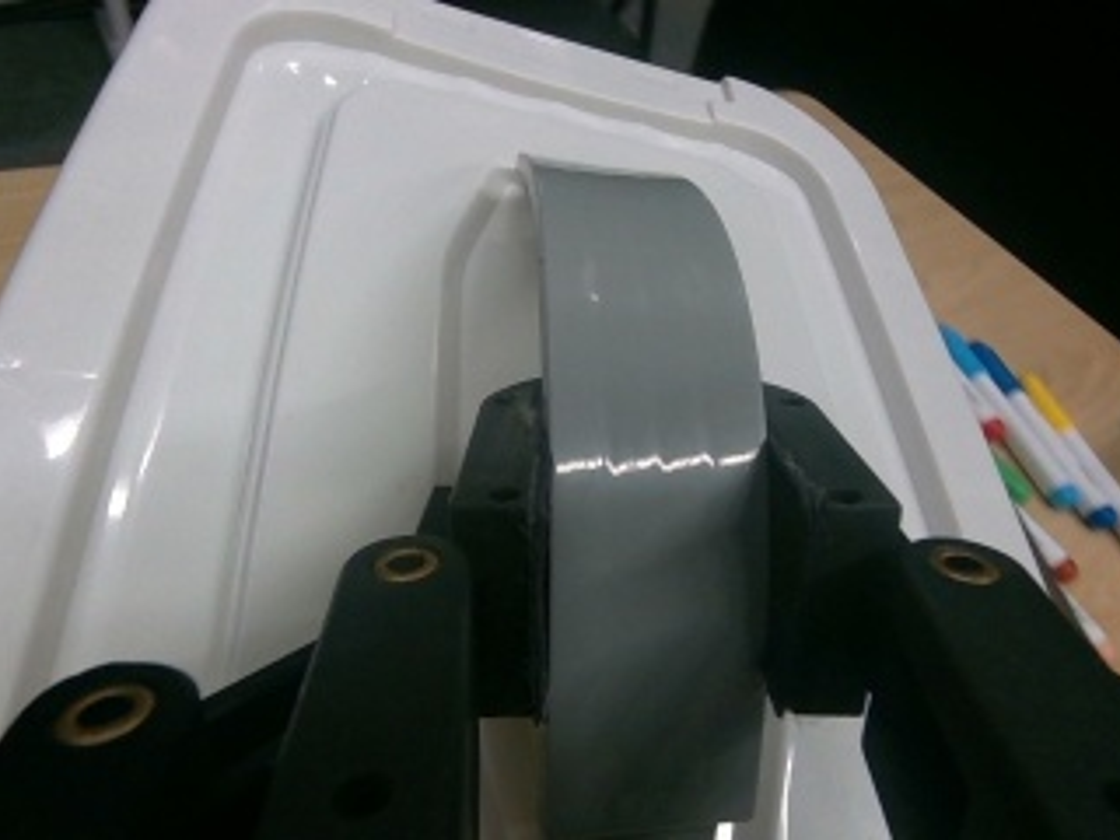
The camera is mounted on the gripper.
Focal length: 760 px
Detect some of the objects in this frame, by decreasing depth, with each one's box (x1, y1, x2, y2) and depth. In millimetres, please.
- marker pen: [942, 326, 1078, 508]; 425 mm
- marker pen: [994, 452, 1032, 504]; 421 mm
- marker pen: [970, 340, 1116, 528]; 406 mm
- marker pen: [1015, 504, 1078, 584]; 377 mm

